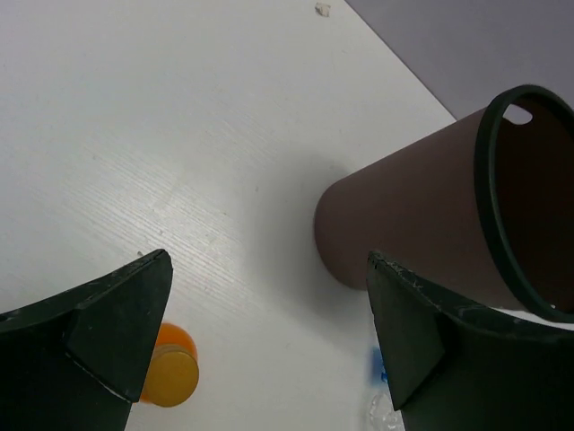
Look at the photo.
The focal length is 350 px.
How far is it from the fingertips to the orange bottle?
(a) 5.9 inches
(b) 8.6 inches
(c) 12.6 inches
(a)
